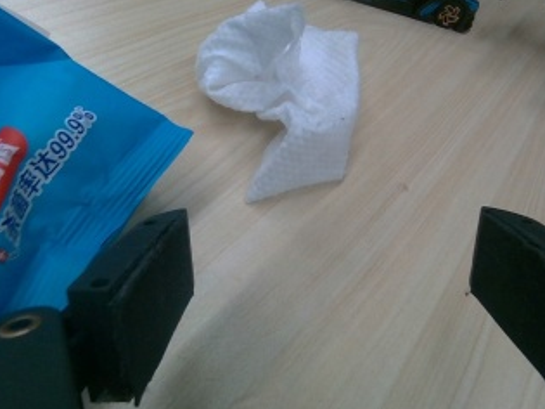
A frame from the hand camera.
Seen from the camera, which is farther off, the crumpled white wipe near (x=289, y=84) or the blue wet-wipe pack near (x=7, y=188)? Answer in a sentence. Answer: The crumpled white wipe is further.
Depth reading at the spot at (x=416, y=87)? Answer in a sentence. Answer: It's 0.249 m away.
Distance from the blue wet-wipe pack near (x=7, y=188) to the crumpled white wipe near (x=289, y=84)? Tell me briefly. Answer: Around 0.120 m.
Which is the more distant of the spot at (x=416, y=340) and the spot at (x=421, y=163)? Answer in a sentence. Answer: The spot at (x=421, y=163) is further.
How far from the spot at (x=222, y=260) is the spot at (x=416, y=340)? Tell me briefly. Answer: Somewhere around 0.084 m.
